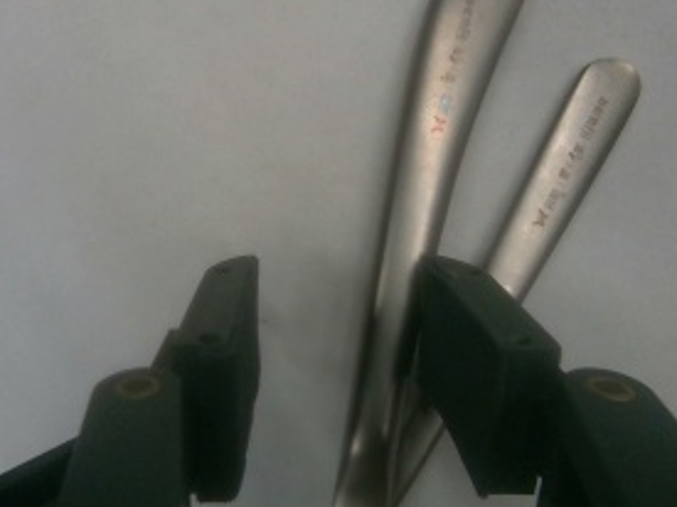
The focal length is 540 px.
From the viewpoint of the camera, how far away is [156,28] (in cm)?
12.1

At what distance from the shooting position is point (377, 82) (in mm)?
120

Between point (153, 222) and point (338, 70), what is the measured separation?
2.14 inches

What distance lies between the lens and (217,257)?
0.395 ft

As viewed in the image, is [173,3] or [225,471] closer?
[225,471]

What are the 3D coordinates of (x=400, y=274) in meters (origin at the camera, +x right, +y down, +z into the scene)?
(0.013, 0.005, 0.116)

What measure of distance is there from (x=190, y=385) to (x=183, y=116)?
73mm

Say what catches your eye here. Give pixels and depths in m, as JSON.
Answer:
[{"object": "longer handle", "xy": [441, 124], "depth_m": 0.116}, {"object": "shorter handle", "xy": [564, 151], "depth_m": 0.117}]

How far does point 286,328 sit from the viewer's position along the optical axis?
12.0 centimetres

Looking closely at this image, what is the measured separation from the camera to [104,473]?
0.05 m

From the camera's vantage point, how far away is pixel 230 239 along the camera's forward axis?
0.396 ft

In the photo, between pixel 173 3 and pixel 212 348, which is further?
pixel 173 3

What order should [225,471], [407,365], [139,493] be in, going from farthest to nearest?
[407,365] → [225,471] → [139,493]

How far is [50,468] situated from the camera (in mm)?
60

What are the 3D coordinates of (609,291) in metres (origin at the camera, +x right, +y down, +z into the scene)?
(0.057, 0.008, 0.119)

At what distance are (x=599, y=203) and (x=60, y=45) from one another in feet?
0.42

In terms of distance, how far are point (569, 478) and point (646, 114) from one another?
0.287 ft

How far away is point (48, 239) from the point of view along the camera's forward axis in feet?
0.40
